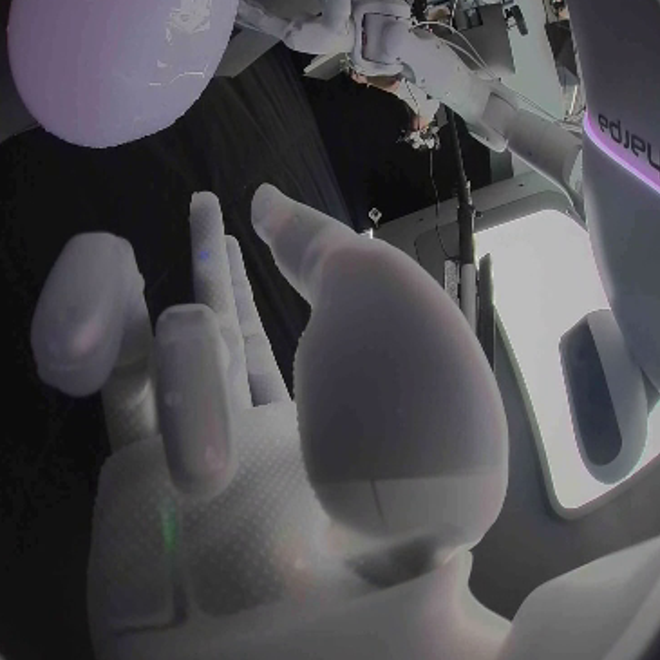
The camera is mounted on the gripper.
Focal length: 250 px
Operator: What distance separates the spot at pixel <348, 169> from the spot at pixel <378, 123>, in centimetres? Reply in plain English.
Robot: I get 58 cm.
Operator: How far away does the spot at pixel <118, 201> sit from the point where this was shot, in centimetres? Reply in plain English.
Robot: 48 cm.
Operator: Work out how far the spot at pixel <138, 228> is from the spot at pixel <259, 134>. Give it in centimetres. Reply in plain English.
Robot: I get 102 cm.
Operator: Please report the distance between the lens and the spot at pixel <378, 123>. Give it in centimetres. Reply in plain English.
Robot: Its depth is about 232 cm.
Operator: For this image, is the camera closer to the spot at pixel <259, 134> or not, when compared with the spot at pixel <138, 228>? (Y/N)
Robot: N
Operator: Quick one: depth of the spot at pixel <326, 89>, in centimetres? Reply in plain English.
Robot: About 219 cm from the camera.
